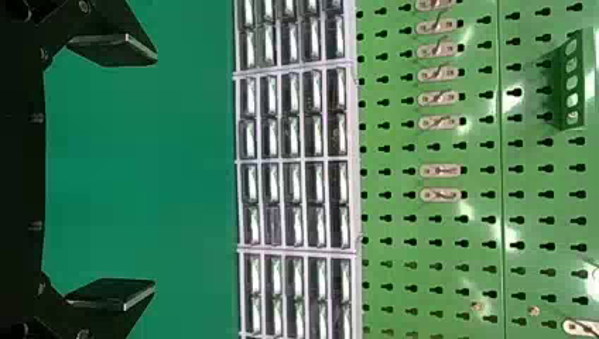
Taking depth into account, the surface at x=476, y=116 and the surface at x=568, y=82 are 15.1 cm apart.
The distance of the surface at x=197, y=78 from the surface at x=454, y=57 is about 50.4 cm.
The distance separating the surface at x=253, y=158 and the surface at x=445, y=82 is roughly 42.1 cm.
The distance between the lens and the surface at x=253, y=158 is 57.1 cm.
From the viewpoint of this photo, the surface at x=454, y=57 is 61.8 cm away.
